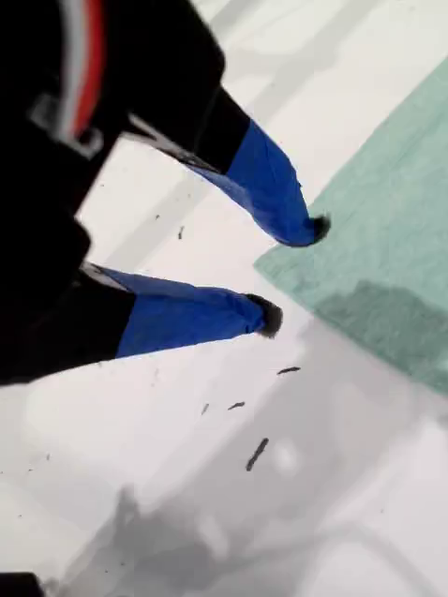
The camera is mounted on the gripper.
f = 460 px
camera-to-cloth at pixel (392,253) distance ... 23.3 cm
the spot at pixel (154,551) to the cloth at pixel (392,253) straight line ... 18.0 cm
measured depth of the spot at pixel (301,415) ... 20.9 cm
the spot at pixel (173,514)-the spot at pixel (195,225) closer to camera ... the spot at pixel (173,514)
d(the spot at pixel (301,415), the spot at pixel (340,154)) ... 17.3 cm
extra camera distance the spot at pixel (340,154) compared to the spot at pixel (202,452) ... 7.2 cm
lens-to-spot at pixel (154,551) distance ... 20.6 cm
